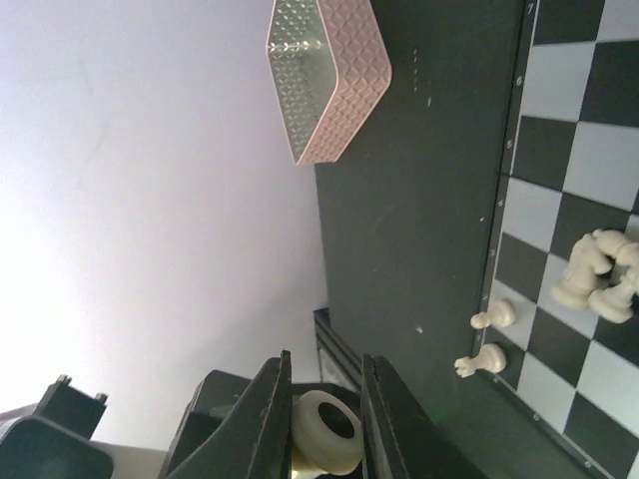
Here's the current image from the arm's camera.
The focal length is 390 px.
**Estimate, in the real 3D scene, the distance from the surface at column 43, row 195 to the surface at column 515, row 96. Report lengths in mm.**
about 565 millimeters

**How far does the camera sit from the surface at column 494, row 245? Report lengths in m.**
about 0.232 meters

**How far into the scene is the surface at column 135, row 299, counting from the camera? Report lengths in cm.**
about 58.3 centimeters

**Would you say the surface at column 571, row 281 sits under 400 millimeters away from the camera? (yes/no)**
yes

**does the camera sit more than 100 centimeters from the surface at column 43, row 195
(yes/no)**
no

